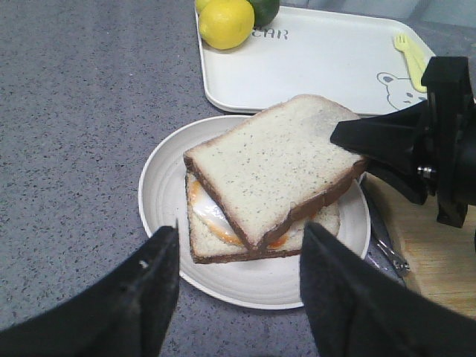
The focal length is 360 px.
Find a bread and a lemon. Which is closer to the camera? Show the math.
Bread: at (273, 170), depth ≈ 29.0 cm
Lemon: at (225, 20), depth ≈ 46.4 cm
Compare the depths: 29.0 < 46.4
Answer: bread
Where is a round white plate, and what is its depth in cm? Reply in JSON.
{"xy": [265, 282], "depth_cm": 28.7}
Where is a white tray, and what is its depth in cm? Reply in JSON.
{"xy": [341, 57], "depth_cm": 55.0}
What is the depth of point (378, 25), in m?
0.64
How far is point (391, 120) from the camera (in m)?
0.27
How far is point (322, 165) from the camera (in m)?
0.28
